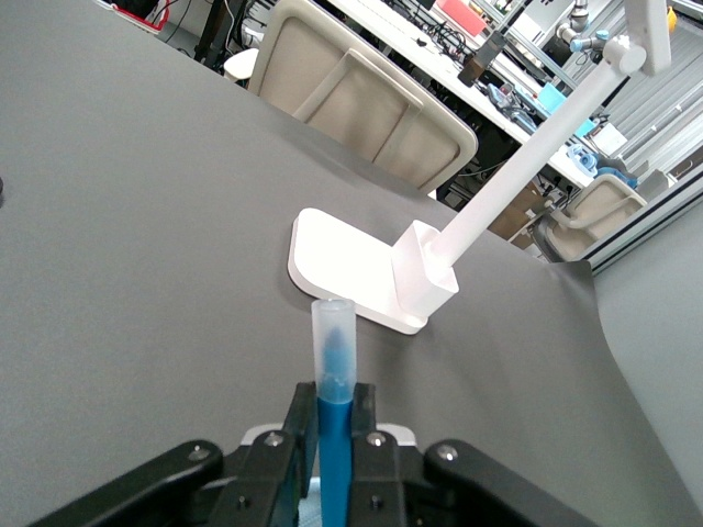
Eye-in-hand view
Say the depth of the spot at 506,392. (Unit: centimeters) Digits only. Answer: 50.8
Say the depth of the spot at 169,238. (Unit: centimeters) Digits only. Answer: 36.0
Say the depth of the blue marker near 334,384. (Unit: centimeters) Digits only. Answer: 14.9
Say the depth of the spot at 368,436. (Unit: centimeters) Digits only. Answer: 12.1
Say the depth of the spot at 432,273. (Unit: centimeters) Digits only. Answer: 43.4
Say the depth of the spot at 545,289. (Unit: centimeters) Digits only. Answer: 80.8
